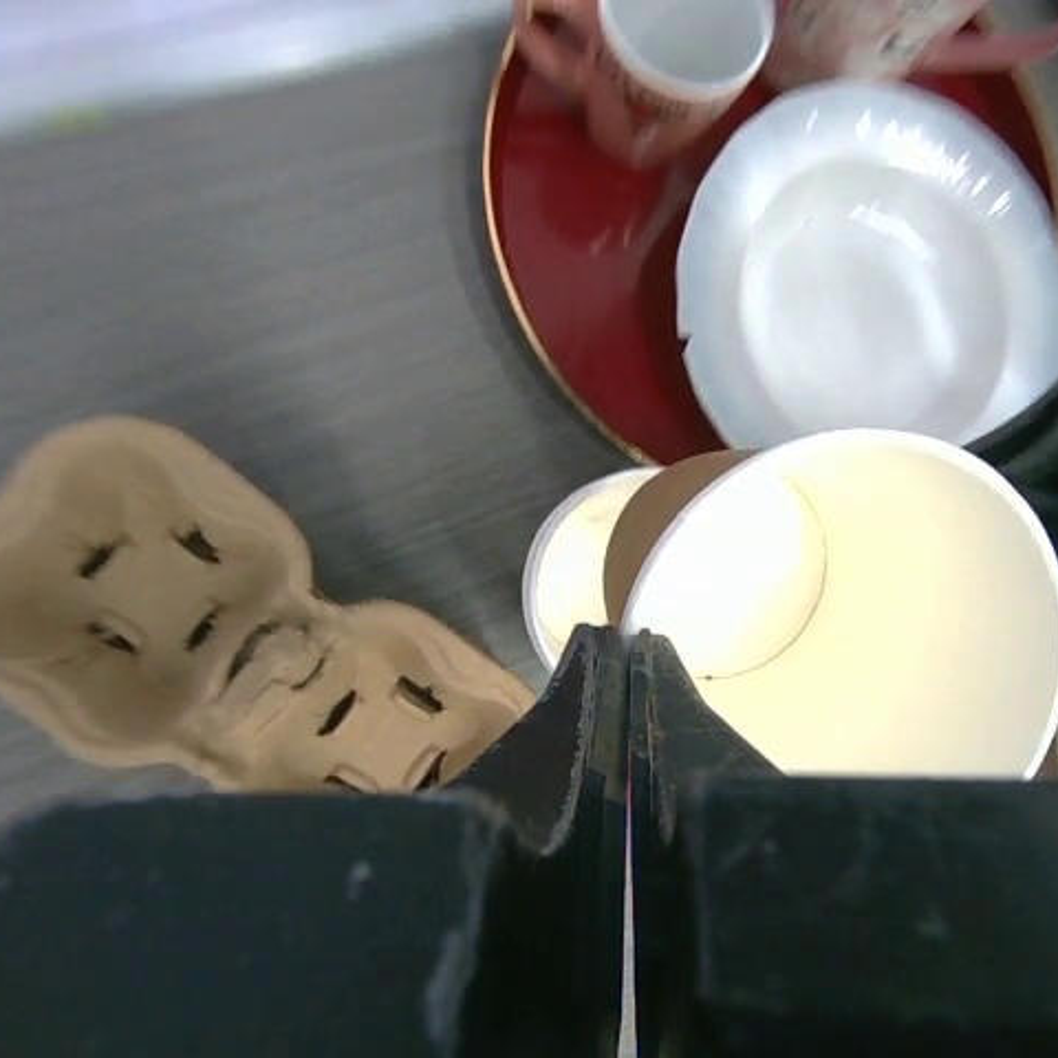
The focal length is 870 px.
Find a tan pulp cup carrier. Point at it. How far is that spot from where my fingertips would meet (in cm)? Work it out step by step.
Where the fingertips would meet: at (623, 640), depth ≈ 14.9 cm
Tan pulp cup carrier: at (124, 594), depth ≈ 32.1 cm
Forward = object depth − fingertip depth = 32.1 − 14.9 = 17.2 cm
Right of the fingertips ≈ -19.1 cm
Down from the fingertips ≈ 0.4 cm
Straight-line distance = √(forward² + right² + down²) = √(17.2² + (-19.1)² + 0.4²) = 25.7 cm
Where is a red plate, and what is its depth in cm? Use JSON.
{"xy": [585, 230], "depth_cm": 40.5}
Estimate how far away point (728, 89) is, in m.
0.330
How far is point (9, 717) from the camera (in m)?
0.339
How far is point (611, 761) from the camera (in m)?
0.088
